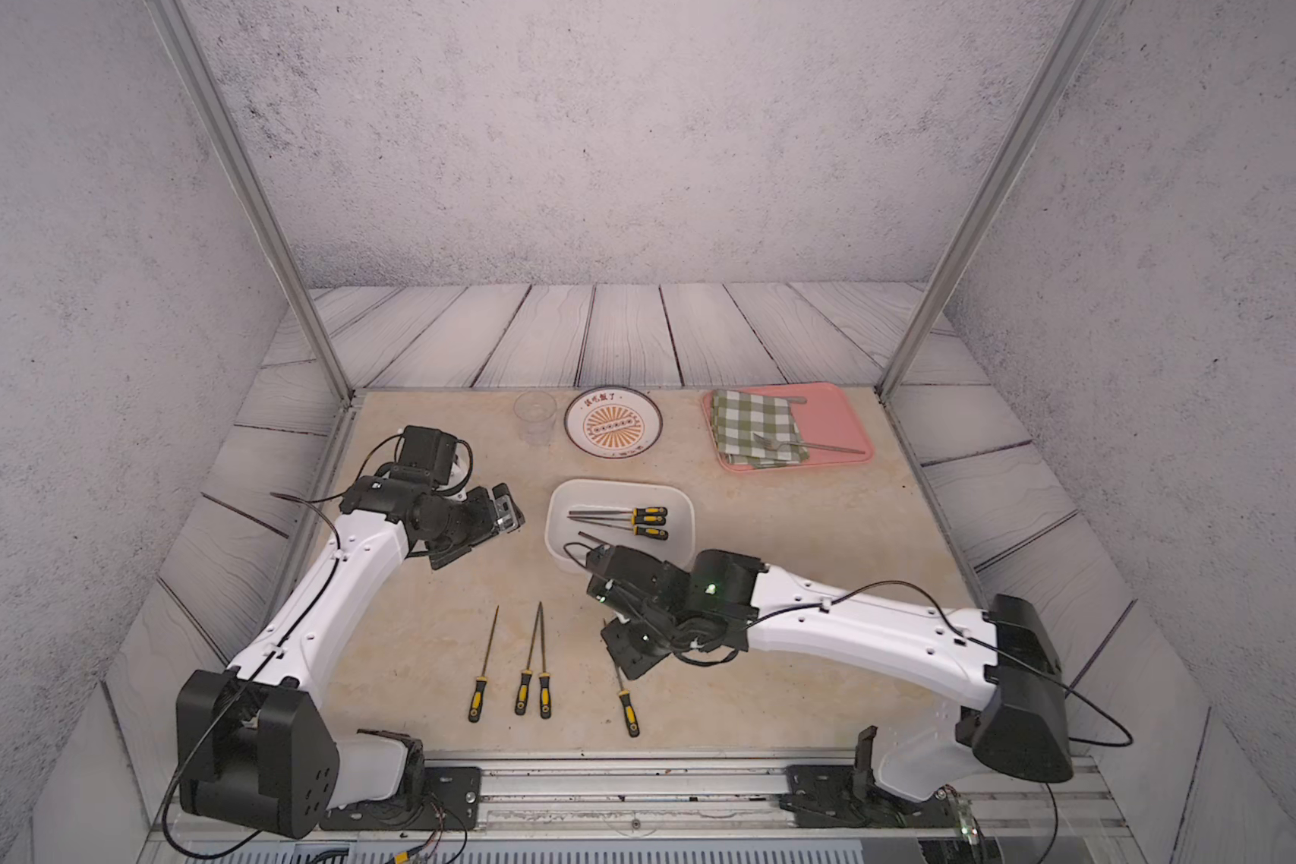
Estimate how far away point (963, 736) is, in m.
0.48
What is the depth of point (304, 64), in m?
0.80
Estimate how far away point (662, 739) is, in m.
0.80
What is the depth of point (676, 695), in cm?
83.8
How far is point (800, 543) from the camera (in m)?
1.00
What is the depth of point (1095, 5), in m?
0.73
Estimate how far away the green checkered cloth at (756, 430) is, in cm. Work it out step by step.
True span ≈ 17.6 cm
Edges: (712, 430), (800, 430)
Span in the image = 800 - 712 = 88 px
Focal length ≈ 570 px
Depth = focal length · true span / span in the image = 570 · 17.6 / 88 = 114.0 cm
